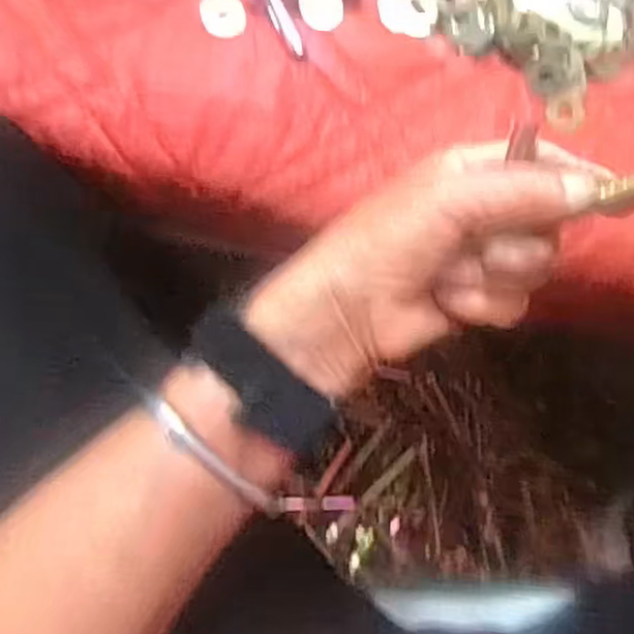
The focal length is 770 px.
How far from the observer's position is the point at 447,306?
0.314 meters

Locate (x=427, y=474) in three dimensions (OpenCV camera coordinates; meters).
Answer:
(0.099, 0.135, 0.684)

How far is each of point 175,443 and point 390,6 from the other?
0.250 meters

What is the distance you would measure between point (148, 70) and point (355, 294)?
0.171 m

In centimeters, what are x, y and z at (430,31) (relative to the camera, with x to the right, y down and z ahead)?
(6.2, -15.4, 39.9)

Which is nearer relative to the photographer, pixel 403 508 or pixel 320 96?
pixel 320 96

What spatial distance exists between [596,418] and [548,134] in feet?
1.301

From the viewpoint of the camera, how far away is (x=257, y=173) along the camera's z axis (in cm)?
38.4

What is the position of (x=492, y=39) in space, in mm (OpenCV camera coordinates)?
(93, -147, 389)

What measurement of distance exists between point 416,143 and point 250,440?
0.177 metres

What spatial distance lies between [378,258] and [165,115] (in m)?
0.152

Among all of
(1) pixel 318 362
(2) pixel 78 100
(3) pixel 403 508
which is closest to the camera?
(1) pixel 318 362

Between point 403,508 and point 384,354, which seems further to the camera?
point 403,508

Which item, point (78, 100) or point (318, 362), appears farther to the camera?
point (78, 100)

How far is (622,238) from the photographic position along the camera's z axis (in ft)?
1.278

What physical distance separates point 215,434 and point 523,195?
0.146m

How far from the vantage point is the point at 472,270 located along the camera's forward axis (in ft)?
0.994

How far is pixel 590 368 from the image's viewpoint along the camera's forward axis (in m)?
0.703

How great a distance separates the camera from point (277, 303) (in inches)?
11.82

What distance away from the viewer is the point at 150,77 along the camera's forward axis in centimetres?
37.8

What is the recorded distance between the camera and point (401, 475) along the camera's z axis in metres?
0.676

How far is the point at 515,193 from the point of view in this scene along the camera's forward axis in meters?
0.282

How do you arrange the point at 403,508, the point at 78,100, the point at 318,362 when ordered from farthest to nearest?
1. the point at 403,508
2. the point at 78,100
3. the point at 318,362
